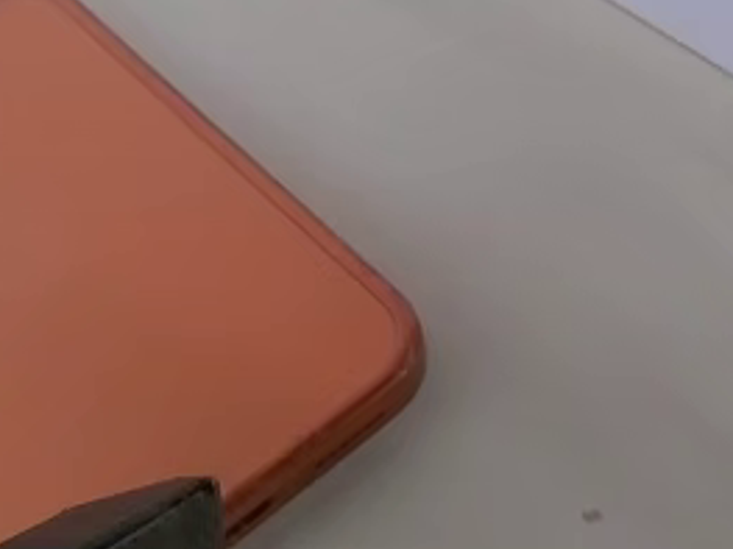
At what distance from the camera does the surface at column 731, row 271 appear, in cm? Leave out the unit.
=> 17.5
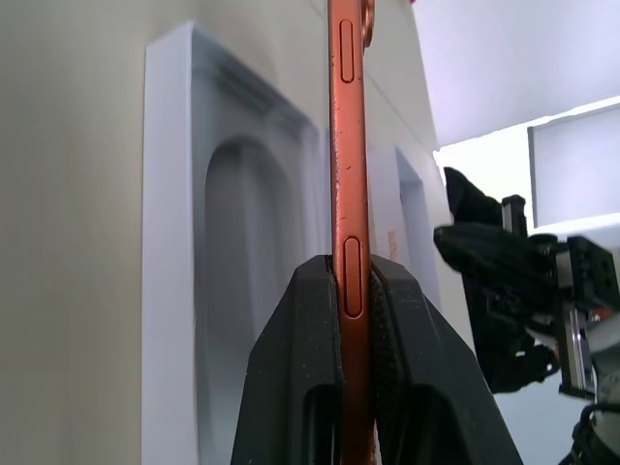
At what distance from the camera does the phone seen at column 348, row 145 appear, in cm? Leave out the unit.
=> 8.9
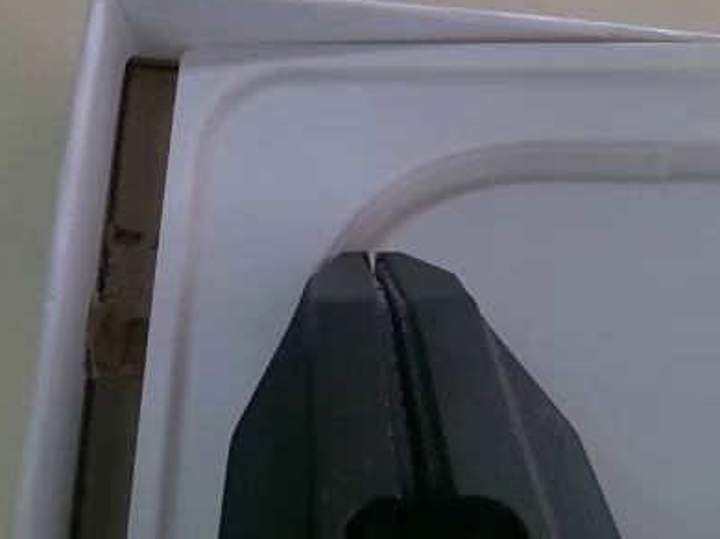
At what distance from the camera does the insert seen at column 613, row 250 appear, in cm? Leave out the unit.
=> 11.0
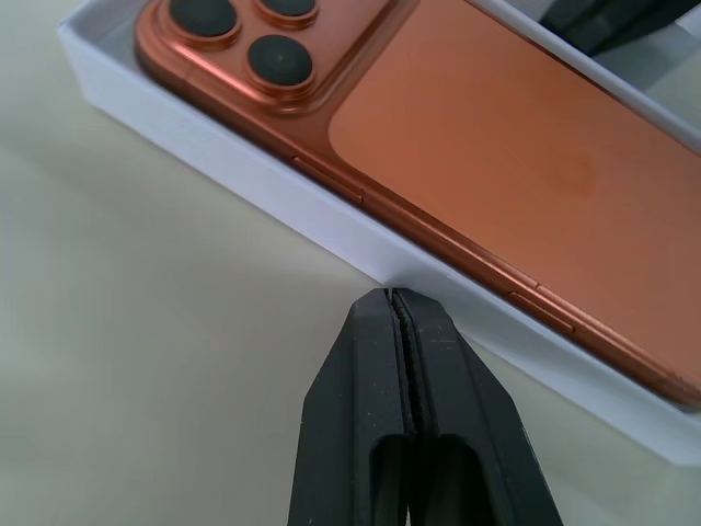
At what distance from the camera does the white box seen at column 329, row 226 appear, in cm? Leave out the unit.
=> 9.1
